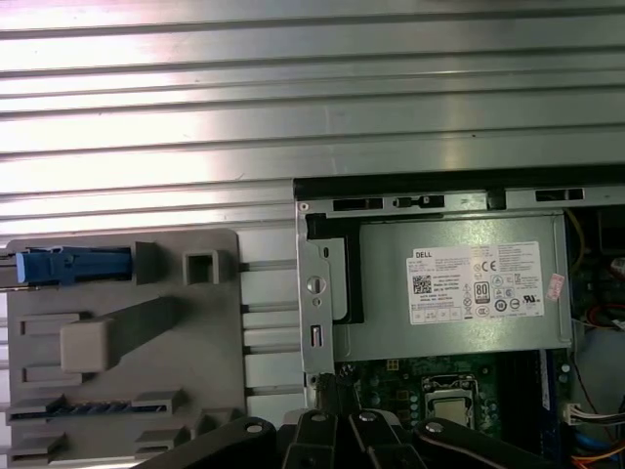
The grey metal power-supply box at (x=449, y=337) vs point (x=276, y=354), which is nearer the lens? the grey metal power-supply box at (x=449, y=337)
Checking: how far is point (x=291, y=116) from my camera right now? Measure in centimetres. 37.7 centimeters
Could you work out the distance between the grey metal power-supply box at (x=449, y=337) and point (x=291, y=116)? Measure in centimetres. 25.7 centimeters
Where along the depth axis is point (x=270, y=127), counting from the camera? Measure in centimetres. 37.6 centimeters
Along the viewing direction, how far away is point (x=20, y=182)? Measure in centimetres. 37.0 centimeters
